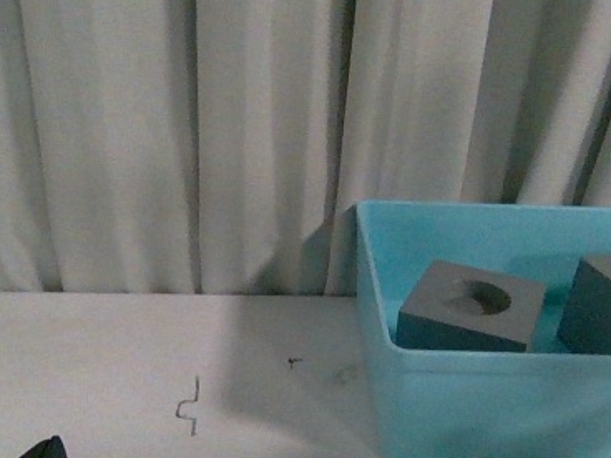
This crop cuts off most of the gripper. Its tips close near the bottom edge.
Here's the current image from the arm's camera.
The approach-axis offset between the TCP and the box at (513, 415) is 0.259 m.
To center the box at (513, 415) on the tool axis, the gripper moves 0.154 m right and 0.207 m down.
